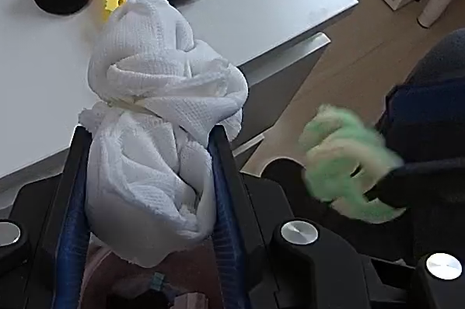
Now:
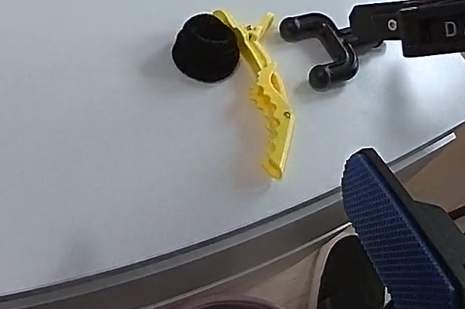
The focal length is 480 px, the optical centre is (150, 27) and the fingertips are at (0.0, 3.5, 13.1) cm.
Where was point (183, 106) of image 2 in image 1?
[47, 37]
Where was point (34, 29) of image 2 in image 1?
out of view
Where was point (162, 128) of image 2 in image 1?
[29, 58]
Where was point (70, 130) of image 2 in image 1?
out of view
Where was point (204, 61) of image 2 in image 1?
out of view
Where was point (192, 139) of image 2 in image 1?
[56, 62]
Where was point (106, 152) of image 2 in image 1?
out of view
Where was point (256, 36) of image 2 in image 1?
out of view
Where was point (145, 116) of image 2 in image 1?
[17, 51]
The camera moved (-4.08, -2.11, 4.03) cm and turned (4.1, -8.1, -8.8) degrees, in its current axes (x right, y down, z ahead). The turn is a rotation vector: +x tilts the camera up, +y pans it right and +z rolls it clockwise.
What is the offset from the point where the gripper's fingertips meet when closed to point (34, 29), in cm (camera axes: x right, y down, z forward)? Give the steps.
Same point in image 1: out of view, so can't triangulate
Depth ≈ 26.6 cm
Right of the camera ≈ -6.6 cm
Down from the camera ≈ 0.1 cm
Offset = (right, down, depth) − fingertips = (-6.6, 0.1, 26.6) − (0.0, 3.5, 13.1) = (-6.6, -3.4, 13.5) cm
Between the fingers? no
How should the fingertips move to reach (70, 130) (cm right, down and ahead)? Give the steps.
Same point in image 1: out of view, so can't triangulate
Depth ≈ 22.7 cm
Right of the camera ≈ -3.9 cm
Down from the camera ≈ 5.0 cm
Offset = (right, down, depth) − fingertips = (-3.9, 5.0, 22.7) − (0.0, 3.5, 13.1) = (-3.9, 1.5, 9.6) cm
Between the fingers? no
